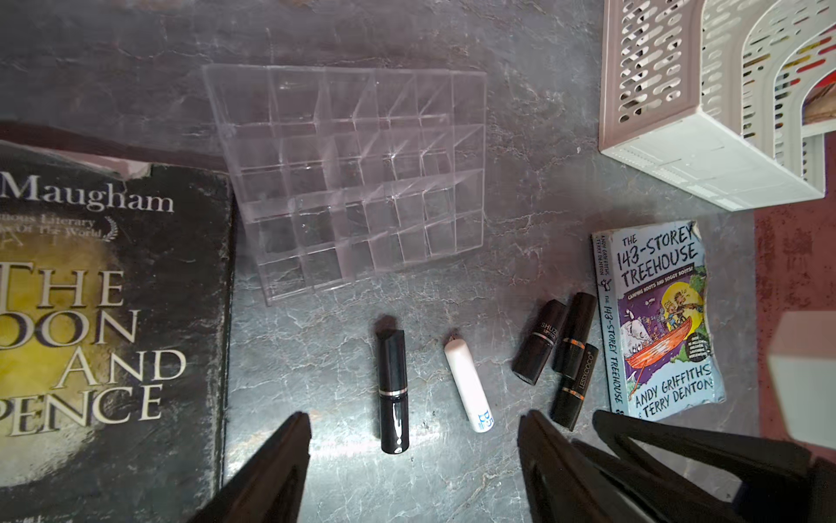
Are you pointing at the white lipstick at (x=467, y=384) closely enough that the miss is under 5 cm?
No.
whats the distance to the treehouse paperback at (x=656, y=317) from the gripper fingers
The separation between the fingertips and the treehouse paperback at (x=656, y=317) measures 34.8 cm.
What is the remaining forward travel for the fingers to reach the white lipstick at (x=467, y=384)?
Projected onto the approach axis, the distance from the fingertips to the white lipstick at (x=467, y=384) comes to 10.2 cm.
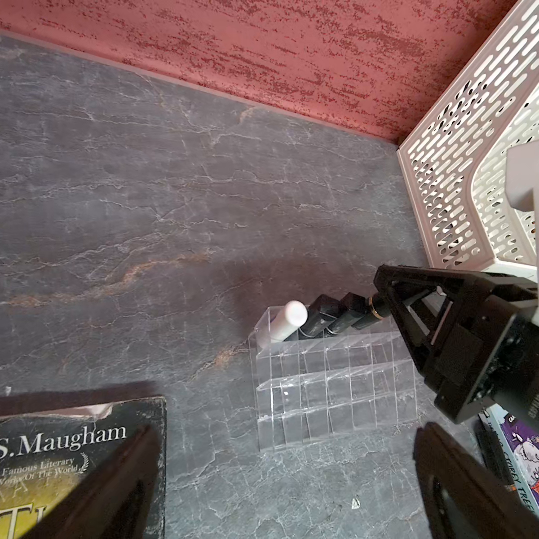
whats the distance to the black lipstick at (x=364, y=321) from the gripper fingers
The separation between the fingertips and the black lipstick at (x=364, y=321) measures 16.8 cm.
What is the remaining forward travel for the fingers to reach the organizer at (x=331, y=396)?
Projected onto the approach axis, the distance from the fingertips to the organizer at (x=331, y=396) comes to 15.2 cm.
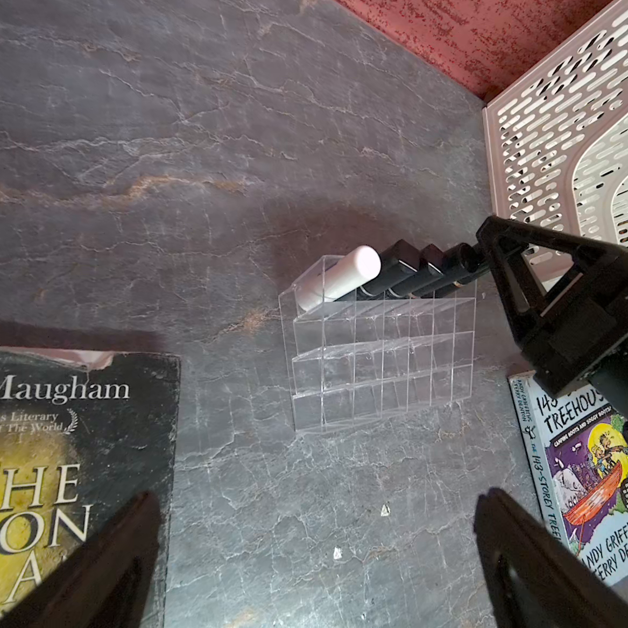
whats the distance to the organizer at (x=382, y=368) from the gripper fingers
The separation between the fingertips and the organizer at (x=382, y=368) measures 21.9 cm.
